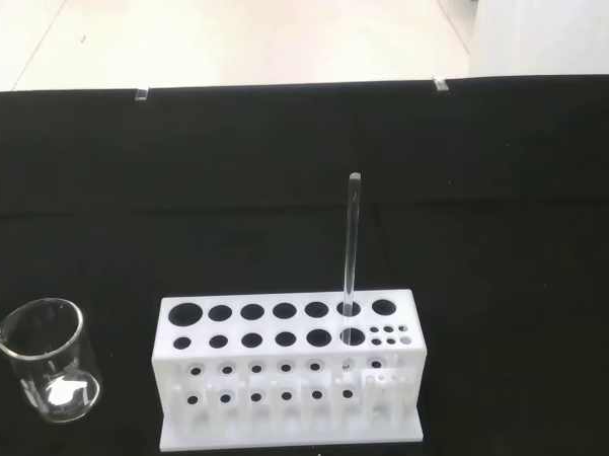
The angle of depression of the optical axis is 40°.
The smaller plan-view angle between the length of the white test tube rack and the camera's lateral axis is 3°.
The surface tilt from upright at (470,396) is 90°.
